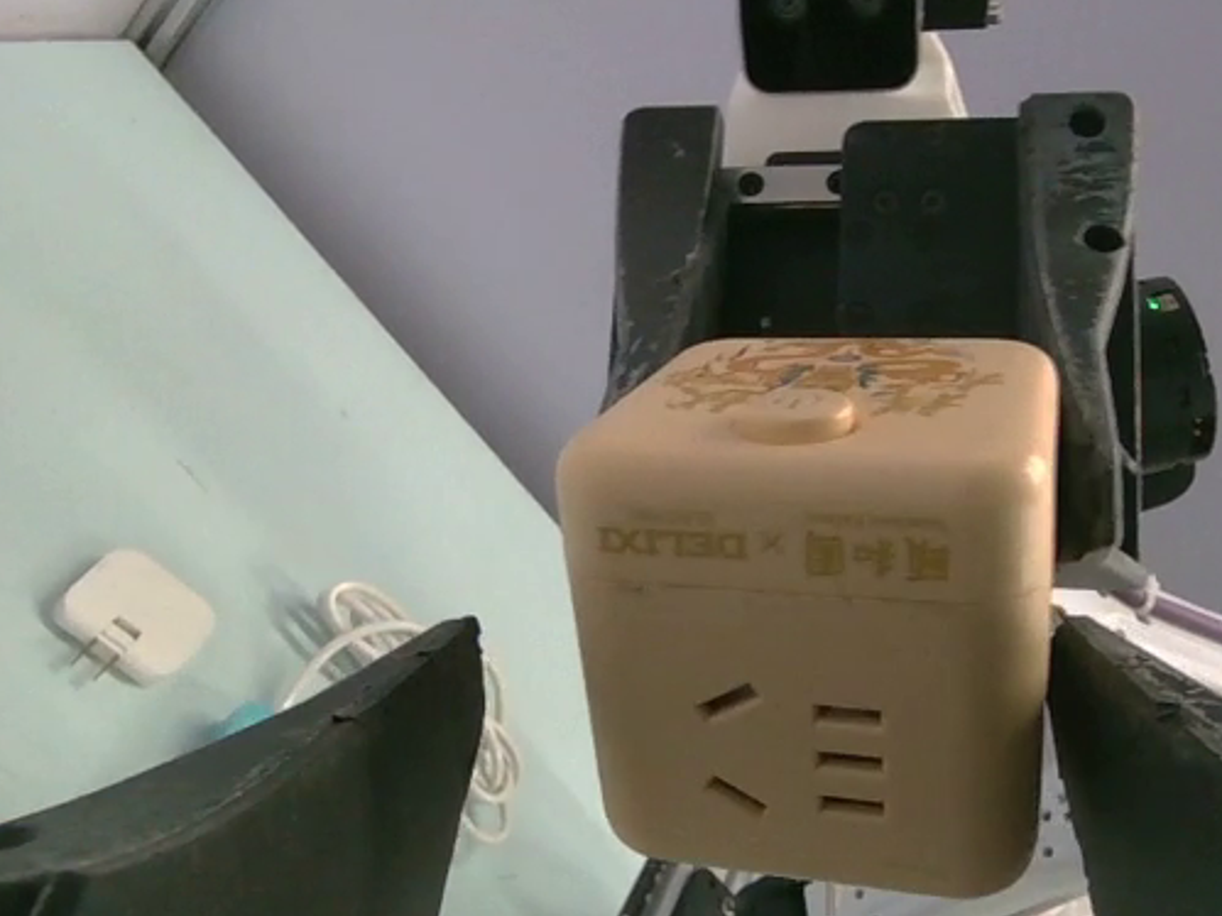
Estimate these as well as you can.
sensor-to-white two-pin plug at (133, 613) distance = 54.2 centimeters
object width the white two-pin plug at (133, 613) = 6.6 centimeters
